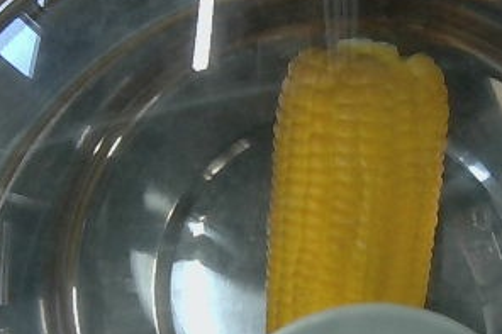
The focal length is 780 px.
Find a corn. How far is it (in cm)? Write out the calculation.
Location: (363, 111)
Edges: (271, 183), (438, 194)
Span in the image = sqrt((438 - 271)**2 + (194 - 183)**2) = 167 px
Real span ~ 4.9 cm
Distance from the camera = focal length * real span / span in the image = 780 * 4.9 / 167 = 22.9 cm
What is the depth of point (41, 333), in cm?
23.4
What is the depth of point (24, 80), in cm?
18.1
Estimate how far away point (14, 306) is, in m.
0.220
